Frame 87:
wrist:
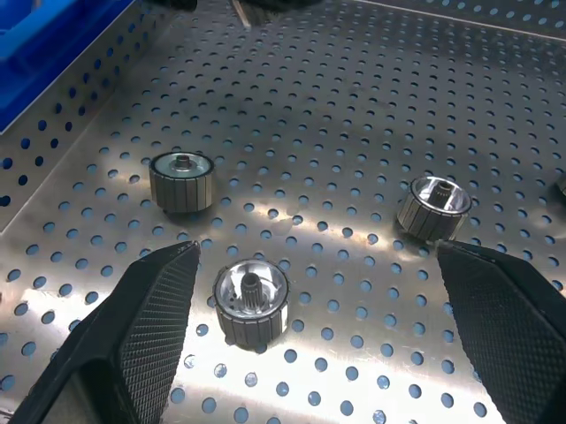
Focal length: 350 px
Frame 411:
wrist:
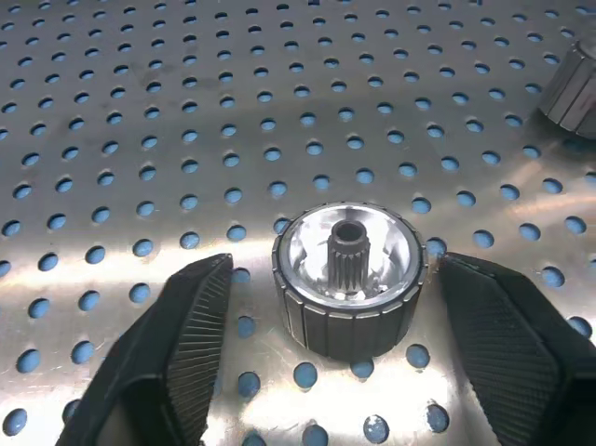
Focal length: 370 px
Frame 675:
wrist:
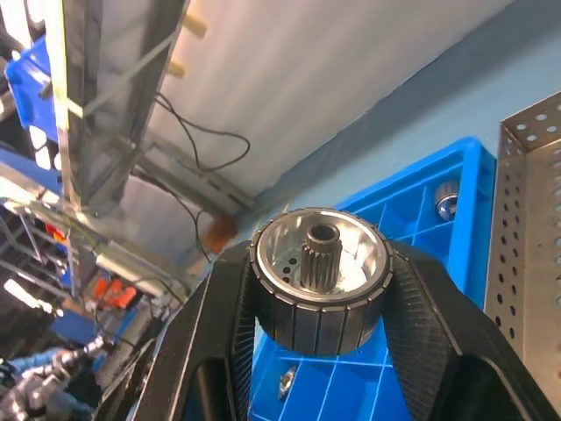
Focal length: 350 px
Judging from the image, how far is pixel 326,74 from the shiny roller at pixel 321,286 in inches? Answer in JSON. {"estimate_in": 27}
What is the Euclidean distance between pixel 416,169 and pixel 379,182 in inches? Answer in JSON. {"estimate_in": 2}
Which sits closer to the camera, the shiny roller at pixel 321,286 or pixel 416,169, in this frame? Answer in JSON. {"estimate": "shiny roller at pixel 321,286"}
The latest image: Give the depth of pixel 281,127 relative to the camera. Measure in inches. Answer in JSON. {"estimate_in": 33}
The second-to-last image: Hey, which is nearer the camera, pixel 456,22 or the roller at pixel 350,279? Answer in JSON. {"estimate": "roller at pixel 350,279"}
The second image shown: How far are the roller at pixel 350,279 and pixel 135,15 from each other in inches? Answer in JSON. {"estimate_in": 8}
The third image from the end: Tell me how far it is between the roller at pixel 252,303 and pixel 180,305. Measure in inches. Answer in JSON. {"estimate_in": 3}
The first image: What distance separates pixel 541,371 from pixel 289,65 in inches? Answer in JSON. {"estimate_in": 12}
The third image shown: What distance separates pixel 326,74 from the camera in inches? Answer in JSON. {"estimate_in": 27}
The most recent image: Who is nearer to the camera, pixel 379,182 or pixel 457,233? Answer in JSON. {"estimate": "pixel 457,233"}
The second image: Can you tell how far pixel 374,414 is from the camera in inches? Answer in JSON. {"estimate_in": 4}
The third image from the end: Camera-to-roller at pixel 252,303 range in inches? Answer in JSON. {"estimate_in": 7}
